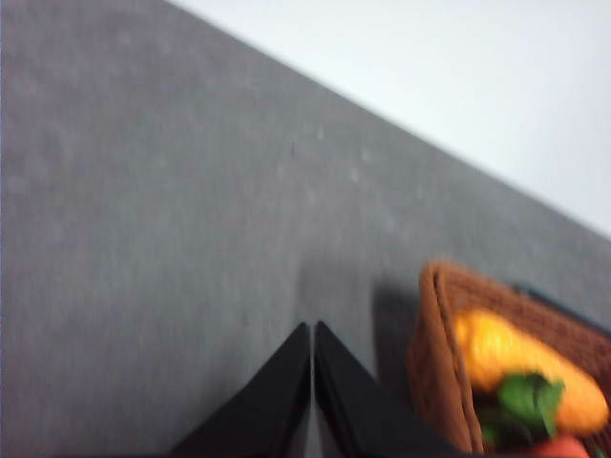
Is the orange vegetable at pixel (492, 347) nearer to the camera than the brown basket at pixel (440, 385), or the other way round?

brown basket

